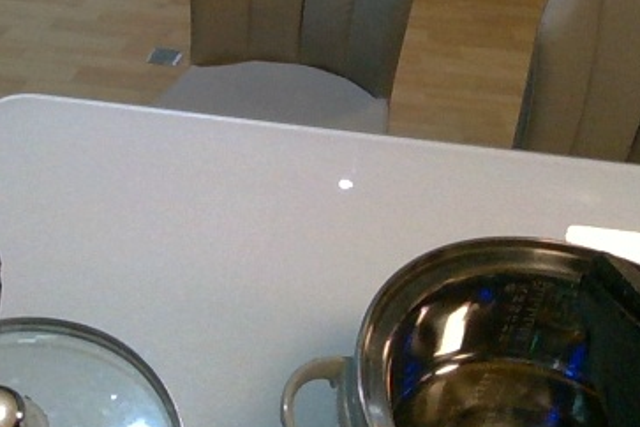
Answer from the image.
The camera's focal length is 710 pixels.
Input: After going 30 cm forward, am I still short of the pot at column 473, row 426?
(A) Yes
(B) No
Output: B
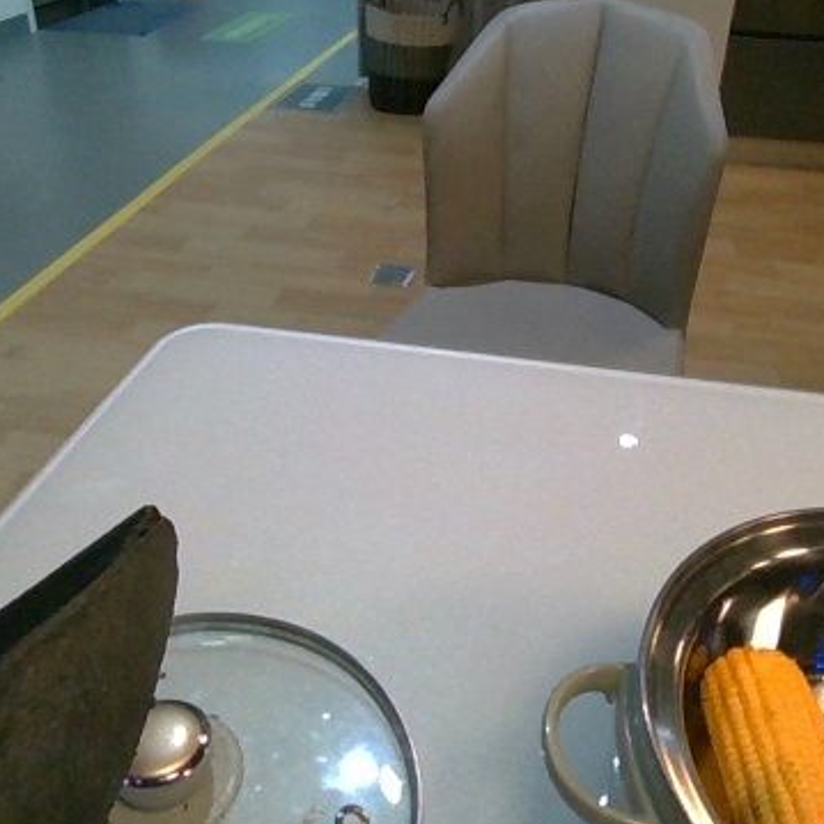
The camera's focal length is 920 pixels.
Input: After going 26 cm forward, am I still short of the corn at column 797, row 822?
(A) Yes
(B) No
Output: B
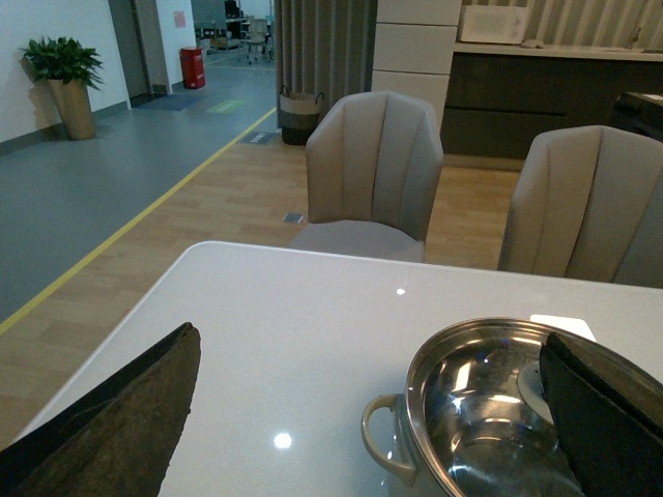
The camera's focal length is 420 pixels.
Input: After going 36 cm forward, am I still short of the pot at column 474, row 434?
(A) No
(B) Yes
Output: A
